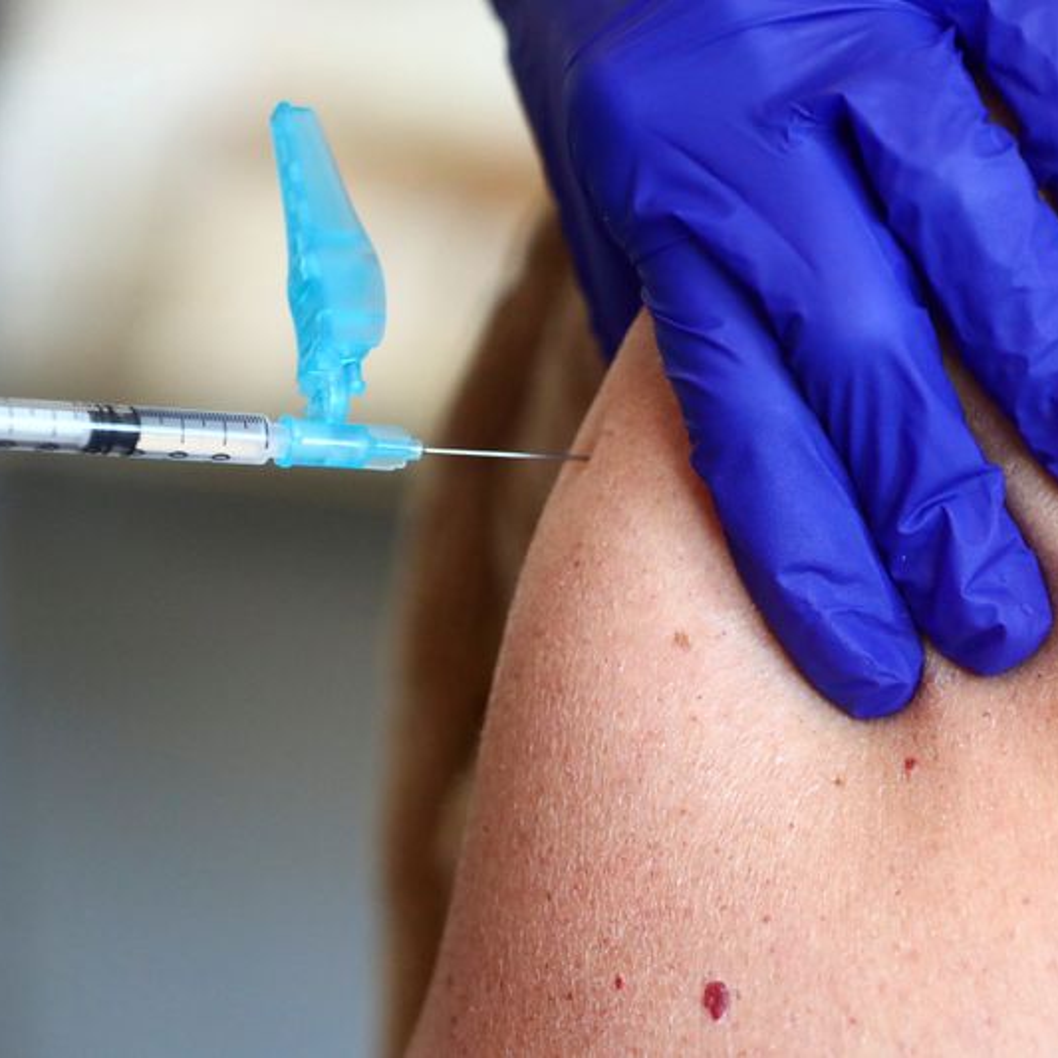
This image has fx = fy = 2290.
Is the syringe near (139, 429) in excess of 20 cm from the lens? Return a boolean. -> True
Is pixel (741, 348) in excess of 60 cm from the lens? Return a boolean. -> False
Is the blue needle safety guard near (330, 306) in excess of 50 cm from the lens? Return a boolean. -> False
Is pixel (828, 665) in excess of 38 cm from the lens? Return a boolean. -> False
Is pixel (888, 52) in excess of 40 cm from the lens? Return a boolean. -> False
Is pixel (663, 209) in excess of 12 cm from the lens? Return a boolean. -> True
